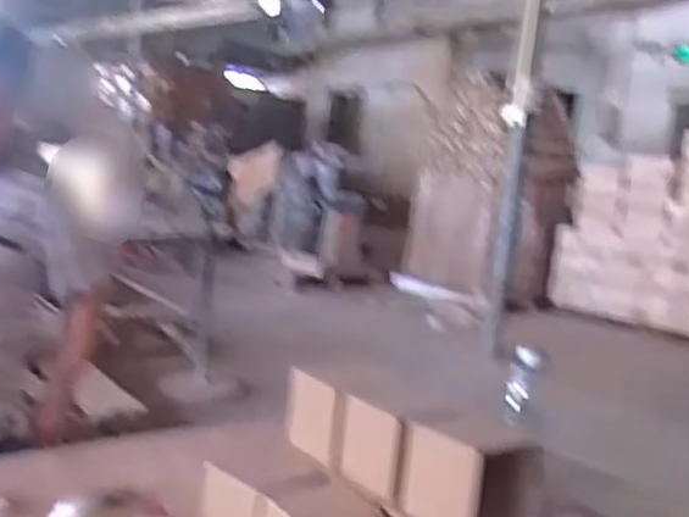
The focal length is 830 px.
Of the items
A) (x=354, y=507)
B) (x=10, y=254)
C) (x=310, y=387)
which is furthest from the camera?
(x=10, y=254)

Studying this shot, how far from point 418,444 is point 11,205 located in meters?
0.964

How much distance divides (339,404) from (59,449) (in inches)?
31.50

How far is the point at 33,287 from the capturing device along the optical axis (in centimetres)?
163.0

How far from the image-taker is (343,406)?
1.093 meters

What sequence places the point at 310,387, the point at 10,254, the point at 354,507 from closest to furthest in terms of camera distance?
the point at 354,507 < the point at 310,387 < the point at 10,254

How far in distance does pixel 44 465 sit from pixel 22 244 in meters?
0.432

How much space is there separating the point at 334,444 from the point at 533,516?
50.8cm

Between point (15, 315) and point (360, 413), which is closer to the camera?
point (360, 413)

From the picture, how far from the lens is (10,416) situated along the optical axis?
64.26 inches

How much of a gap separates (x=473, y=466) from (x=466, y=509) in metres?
0.049

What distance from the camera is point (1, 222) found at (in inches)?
61.11

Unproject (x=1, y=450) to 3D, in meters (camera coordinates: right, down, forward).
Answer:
(-0.684, 0.384, 1.633)

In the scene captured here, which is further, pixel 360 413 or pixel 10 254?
pixel 10 254

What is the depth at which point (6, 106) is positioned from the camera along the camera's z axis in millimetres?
1621

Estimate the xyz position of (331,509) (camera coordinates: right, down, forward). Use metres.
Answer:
(-0.016, 0.306, 1.009)

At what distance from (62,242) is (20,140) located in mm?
216

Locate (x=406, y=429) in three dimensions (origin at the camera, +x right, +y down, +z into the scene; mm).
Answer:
(76, 208, 1007)

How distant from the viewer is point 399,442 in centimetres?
101.5

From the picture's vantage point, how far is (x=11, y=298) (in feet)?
5.246

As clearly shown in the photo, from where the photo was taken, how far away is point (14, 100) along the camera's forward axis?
1615mm

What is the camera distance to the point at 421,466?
3.235ft

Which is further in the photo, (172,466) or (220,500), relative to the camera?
(172,466)
